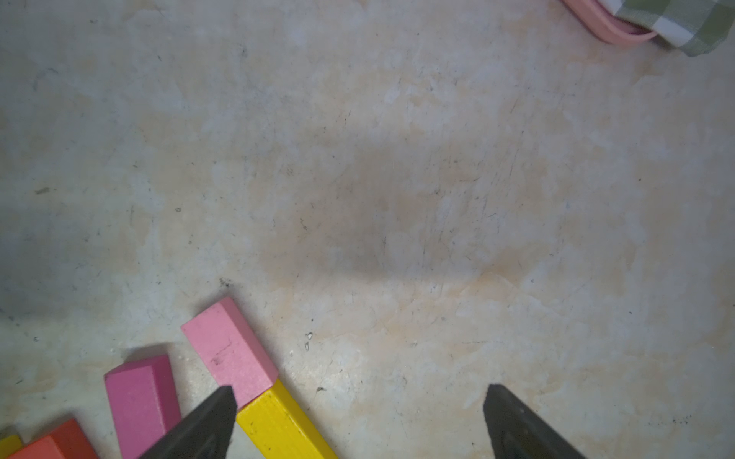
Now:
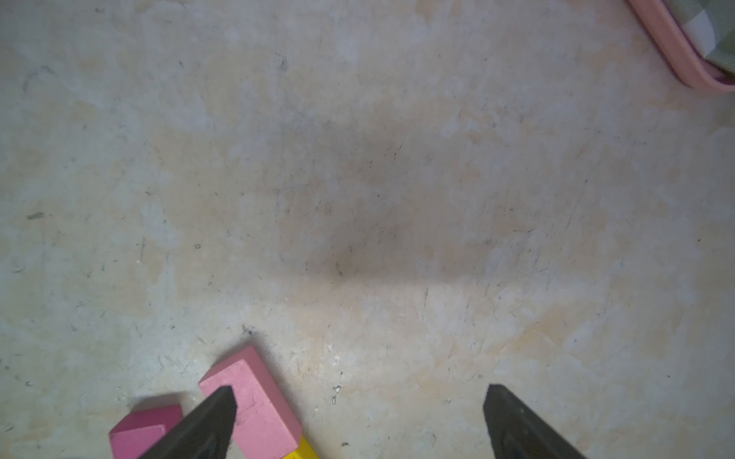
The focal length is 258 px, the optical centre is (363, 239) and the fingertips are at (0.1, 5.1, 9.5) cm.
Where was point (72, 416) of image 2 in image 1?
[73, 368]
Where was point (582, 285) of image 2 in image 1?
[531, 228]
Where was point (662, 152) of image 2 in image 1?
[591, 101]
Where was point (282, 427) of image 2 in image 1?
[257, 365]
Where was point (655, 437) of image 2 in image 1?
[627, 375]
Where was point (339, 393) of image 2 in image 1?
[311, 339]
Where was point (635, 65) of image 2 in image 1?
[554, 28]
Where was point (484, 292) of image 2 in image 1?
[439, 238]
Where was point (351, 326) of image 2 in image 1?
[318, 275]
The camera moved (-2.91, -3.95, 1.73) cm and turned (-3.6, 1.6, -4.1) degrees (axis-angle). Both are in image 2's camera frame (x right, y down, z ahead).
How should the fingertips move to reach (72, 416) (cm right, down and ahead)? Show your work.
In image 1: (73, 368)
Lens distortion: small
Without the rotation = (73, 368) rotated by (3.6, -1.6, 4.1) degrees = (56, 331)
Disparity in y = 331 - 416 = -85 px
Pixels from centre = 331 - 239 = 92 px
Depth = (focal length × move down - pixels from centre × move ahead) / disparity = (258 × (-3.95) - 92 × 1.73) / (-85) = (-1019.1 - 159.16) / (-85) = -1178.26 / (-85) = 13.9 cm
Right of the camera ≈ -15.8 cm
Down from the camera ≈ 8.9 cm
Offset = (right, down, depth) - fingertips = (-15.8, 8.9, 13.9) - (0.1, 5.1, 9.5) = (-15.9, 3.8, 4.4) cm
If I closed now, would that point be between the fingertips? no
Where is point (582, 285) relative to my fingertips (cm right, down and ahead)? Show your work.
In image 1: (531, 228)
Lens distortion: small
Without the rotation = (531, 228) rotated by (3.6, -1.6, 4.1) degrees = (522, 224)
Disparity in y = 224 - 285 = -61 px
Pixels from centre = 224 - 239 = -15 px
Depth = (focal length × move down - pixels from centre × move ahead) / disparity = (258 × (-3.95) - (-15) × 1.73) / (-61) = (-1019.1 - (-25.95)) / (-61) = -993.15 / (-61) = 16.3 cm
Right of the camera ≈ 13.9 cm
Down from the camera ≈ 2.7 cm
Offset = (right, down, depth) - fingertips = (13.9, 2.7, 16.3) - (0.1, 5.1, 9.5) = (13.8, -2.4, 6.8) cm
If I closed now, would that point be between the fingertips? no
